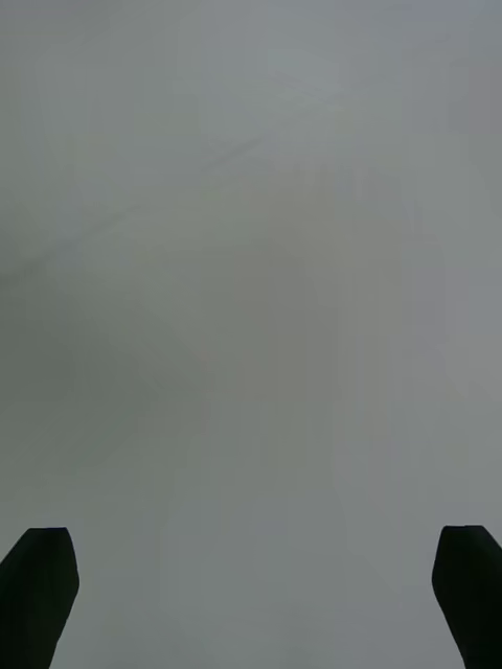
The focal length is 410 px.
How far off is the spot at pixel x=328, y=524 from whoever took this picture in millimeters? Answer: 247 millimeters
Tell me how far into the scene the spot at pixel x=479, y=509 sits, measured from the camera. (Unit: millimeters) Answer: 240 millimeters
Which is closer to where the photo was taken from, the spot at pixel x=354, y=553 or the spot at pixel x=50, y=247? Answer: The spot at pixel x=354, y=553
